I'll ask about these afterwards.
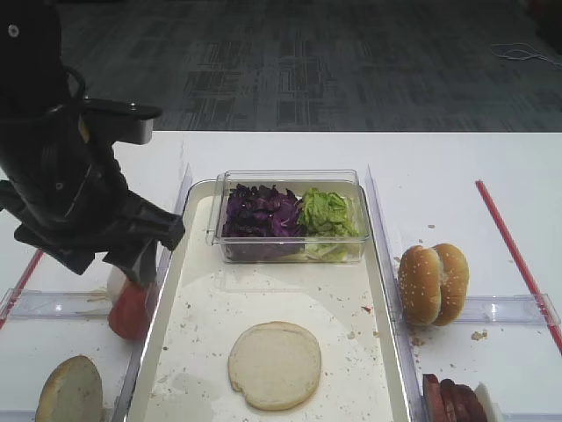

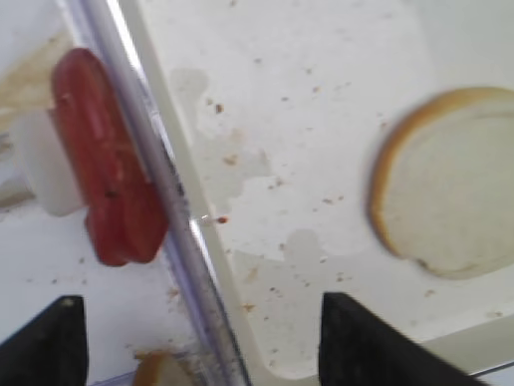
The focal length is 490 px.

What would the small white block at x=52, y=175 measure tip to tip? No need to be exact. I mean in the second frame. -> ~4 cm.
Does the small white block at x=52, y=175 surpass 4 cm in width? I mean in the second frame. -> No.
